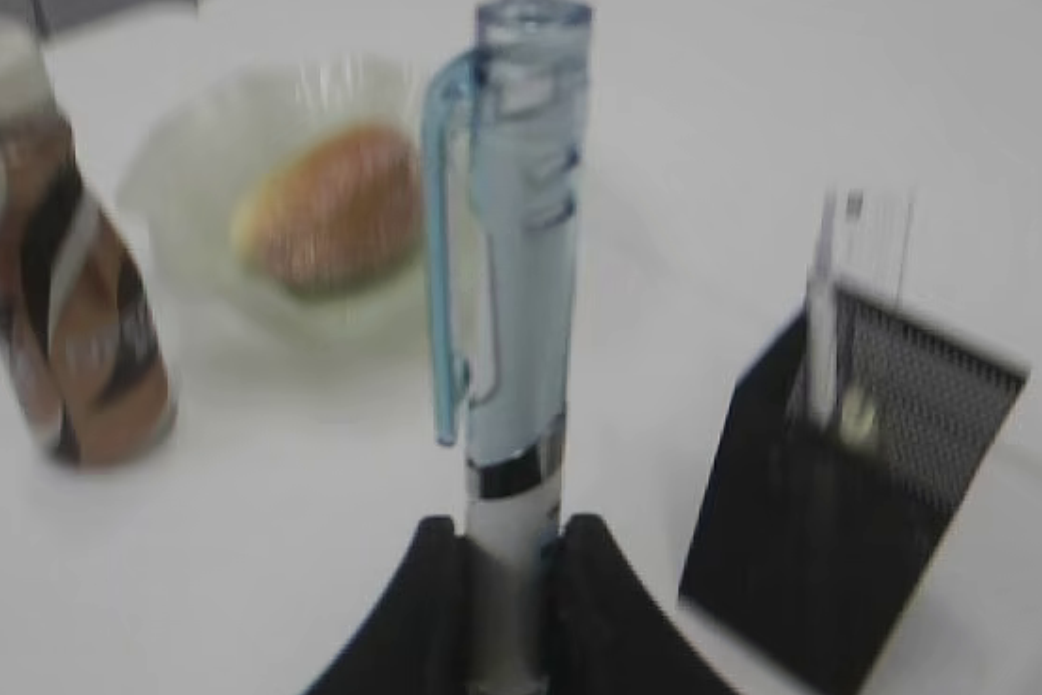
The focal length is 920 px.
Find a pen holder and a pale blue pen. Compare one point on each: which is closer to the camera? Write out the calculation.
Pen holder: at (822, 526), depth ≈ 30.3 cm
Pale blue pen: at (513, 93), depth ≈ 8.4 cm
Comparison: 8.4 < 30.3
Closer: pale blue pen
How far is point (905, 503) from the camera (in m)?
0.277
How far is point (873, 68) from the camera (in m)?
0.665
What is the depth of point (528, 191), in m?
0.087
